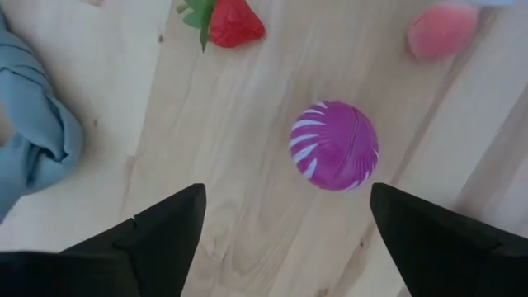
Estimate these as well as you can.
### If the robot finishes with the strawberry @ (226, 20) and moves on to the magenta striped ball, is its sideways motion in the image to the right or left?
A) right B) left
A

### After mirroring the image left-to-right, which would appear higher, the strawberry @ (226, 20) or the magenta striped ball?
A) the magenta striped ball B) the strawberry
B

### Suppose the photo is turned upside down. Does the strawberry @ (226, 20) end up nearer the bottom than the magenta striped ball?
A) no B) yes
B

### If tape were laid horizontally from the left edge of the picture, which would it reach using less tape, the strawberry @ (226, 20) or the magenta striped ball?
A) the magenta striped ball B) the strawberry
B

